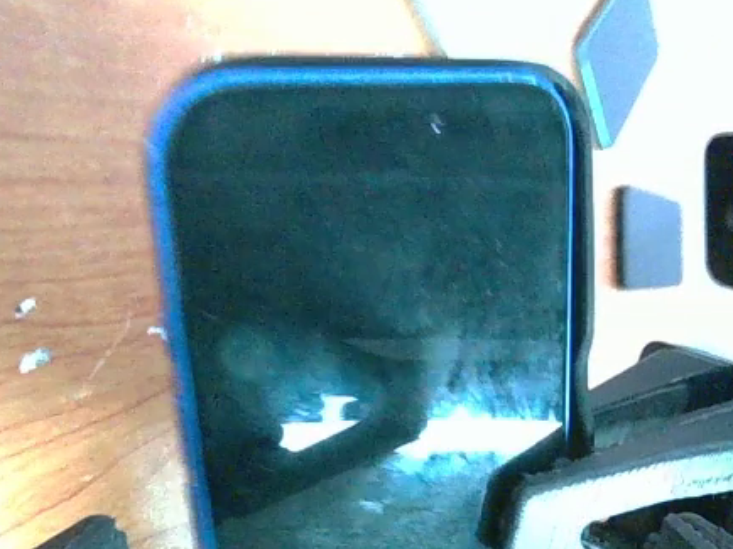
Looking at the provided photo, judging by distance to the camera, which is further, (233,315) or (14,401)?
(14,401)

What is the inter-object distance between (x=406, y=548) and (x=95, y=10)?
0.135 metres

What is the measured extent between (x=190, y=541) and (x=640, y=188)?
0.433 m

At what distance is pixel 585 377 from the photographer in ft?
0.402

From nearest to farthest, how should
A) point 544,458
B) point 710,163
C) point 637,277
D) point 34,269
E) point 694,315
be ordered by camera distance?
1. point 544,458
2. point 34,269
3. point 710,163
4. point 637,277
5. point 694,315

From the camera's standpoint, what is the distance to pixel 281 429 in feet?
0.342

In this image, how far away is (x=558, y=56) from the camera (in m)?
0.370

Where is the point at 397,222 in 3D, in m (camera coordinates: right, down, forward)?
(0.005, -0.008, 0.102)

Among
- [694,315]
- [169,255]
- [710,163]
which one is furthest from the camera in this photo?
[694,315]

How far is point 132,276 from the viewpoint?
6.31 inches

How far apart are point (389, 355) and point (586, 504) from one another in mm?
48

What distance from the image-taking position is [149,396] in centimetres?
16.3

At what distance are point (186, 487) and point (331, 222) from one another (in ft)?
0.341

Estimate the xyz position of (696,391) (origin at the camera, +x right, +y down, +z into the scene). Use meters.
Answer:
(0.078, 0.028, 0.153)

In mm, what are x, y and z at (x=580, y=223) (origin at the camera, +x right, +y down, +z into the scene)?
(37, -9, 115)

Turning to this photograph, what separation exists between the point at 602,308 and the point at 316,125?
1.211 ft

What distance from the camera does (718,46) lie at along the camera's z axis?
622 millimetres

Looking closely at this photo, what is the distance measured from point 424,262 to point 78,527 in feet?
0.204

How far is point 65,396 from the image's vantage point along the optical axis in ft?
0.479

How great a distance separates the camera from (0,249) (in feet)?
0.449

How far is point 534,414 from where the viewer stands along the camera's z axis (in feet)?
0.389

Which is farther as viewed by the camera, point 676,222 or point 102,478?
point 676,222

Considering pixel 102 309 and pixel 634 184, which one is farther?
pixel 634 184
